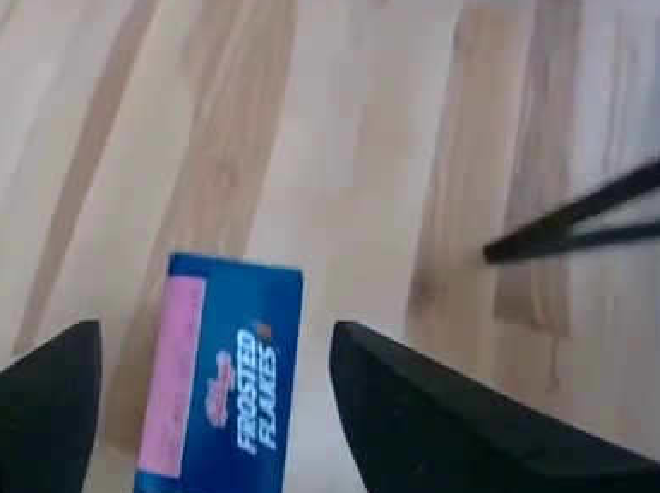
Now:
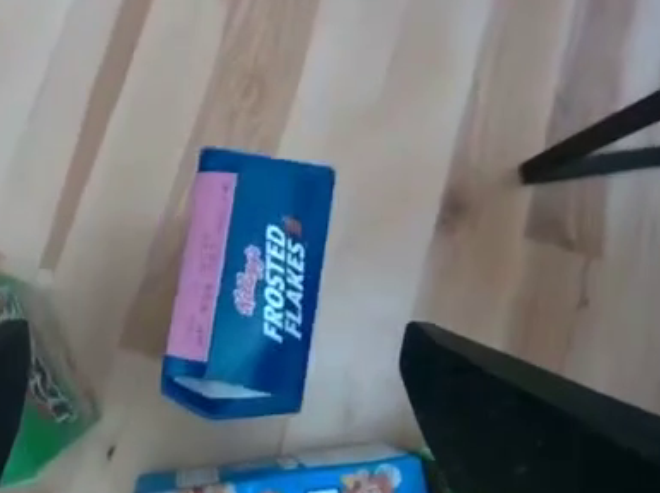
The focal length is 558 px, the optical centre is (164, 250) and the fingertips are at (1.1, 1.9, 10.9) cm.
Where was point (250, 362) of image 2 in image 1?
[224, 476]
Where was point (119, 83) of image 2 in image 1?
[91, 171]
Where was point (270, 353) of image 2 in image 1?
[243, 466]
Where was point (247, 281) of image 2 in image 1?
[219, 389]
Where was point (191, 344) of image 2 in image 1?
[163, 458]
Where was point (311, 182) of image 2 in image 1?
[280, 284]
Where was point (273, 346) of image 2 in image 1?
[247, 459]
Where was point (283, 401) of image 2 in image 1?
out of view
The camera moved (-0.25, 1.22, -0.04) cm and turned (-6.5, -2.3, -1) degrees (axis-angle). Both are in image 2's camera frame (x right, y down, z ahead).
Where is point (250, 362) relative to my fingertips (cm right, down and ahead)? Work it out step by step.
Same point in image 1: (224, 476)
Lens distortion: small
Corrected for the turn = (224, 476) rotated by (6.5, 2.3, 1) degrees = (241, 407)
Disparity in y = 407 − 362 = 45 px
Pixels from centre = 407 − 250 = 157 px
Depth = (focal length × move down − pixels from centre × move ahead) / disparity = (558 × 1.22 − 157 × (-0.04)) / 45 = (680.76 − (-6.28)) / 45 = 687.04 / 45 = 15.3 cm
Right of the camera = (x − centre x) × depth / focal length = (250 − 164) × 15.3 / 558 = 2.4 cm
Down from the camera = (y − centre y) × depth / focal length = (362 − 250) × 15.3 / 558 = 3.1 cm
From the fingertips = (right, down, depth) − fingertips = (2.4, 3.1, 15.3) − (1.1, 1.9, 10.9) = (1.3, 1.2, 4.4) cm
Would closing now pinch that exact spot? no
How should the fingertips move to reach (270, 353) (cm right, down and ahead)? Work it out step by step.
Same point in image 1: (243, 466)
Lens distortion: small
Corrected for the turn = (243, 466) rotated by (6.5, 2.3, 1) degrees = (260, 399)
Disparity in y = 399 − 353 = 46 px
Pixels from centre = 399 − 250 = 149 px
Depth = (focal length × move down − pixels from centre × move ahead) / disparity = (558 × 1.22 − 149 × (-0.04)) / 46 = (680.76 − (-5.96)) / 46 = 686.72 / 46 = 14.9 cm
Right of the camera = (x − centre x) × depth / focal length = (270 − 164) × 14.9 / 558 = 2.8 cm
Down from the camera = (y − centre y) × depth / focal length = (353 − 250) × 14.9 / 558 = 2.8 cm
From the fingertips = (right, down, depth) − fingertips = (2.8, 2.8, 14.9) − (1.1, 1.9, 10.9) = (1.7, 0.9, 4.0) cm
Would closing now pinch that exact spot? no
